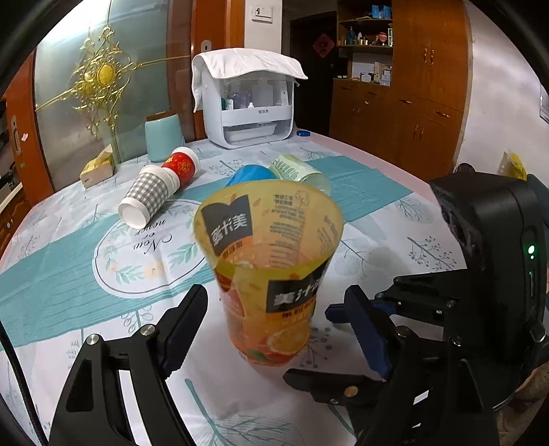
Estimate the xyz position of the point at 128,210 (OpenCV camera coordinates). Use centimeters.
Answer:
(-21.2, -3.3, 25.5)

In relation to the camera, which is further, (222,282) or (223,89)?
(223,89)

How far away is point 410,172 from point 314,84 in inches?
64.62

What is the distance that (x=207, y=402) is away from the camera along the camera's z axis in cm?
11.7

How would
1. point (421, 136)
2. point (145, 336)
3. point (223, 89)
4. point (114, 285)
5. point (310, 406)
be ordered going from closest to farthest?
point (145, 336) → point (310, 406) → point (114, 285) → point (223, 89) → point (421, 136)

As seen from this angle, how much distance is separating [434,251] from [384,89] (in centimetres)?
189.7

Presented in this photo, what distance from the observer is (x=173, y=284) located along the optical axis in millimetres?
207

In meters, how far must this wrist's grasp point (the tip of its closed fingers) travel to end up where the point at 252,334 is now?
0.03

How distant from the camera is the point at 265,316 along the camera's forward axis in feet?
0.30

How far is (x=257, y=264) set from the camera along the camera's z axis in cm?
13.6

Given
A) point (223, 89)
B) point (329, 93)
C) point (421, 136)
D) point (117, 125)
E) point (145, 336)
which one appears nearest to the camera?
point (145, 336)

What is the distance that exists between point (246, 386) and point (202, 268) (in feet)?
0.45

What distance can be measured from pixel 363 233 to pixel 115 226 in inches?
15.49

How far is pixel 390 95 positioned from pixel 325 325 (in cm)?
201.4

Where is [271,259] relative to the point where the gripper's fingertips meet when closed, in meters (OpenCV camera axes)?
(-0.001, -0.018, 0.004)

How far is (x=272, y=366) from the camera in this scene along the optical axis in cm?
14.1

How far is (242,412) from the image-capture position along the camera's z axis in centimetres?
11.4

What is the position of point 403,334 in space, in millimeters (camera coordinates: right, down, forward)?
(55, 43, 69)

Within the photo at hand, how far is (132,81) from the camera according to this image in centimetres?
44.2

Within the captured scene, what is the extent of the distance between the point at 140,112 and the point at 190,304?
752 millimetres

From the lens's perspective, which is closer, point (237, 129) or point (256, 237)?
point (256, 237)

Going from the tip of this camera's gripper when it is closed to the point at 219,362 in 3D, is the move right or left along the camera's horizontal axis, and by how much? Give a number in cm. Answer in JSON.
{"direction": "left", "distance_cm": 4.4}

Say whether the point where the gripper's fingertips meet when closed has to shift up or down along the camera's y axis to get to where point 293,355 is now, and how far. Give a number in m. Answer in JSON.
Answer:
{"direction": "down", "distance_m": 0.055}

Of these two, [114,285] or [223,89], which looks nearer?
[114,285]

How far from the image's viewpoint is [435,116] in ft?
3.61

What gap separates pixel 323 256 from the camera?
0.243ft

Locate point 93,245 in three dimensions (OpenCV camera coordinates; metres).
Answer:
(-0.287, 0.020, 0.245)
